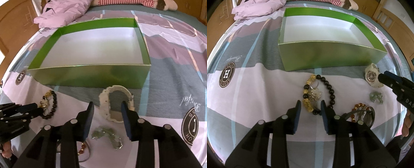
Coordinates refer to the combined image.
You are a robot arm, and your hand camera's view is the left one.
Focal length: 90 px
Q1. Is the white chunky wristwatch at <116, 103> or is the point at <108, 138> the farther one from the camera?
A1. The white chunky wristwatch at <116, 103> is the farther one.

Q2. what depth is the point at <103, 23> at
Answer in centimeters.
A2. The camera is 24.8 centimeters from the point at <103, 23>.

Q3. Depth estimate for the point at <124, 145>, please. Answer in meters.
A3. Somewhere near 0.130 meters.

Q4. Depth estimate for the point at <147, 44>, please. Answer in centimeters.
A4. It's about 24.2 centimeters away.

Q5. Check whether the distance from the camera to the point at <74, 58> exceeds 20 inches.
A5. nope

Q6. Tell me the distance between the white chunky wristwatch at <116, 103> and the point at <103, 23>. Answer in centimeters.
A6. Just about 24.5 centimeters.

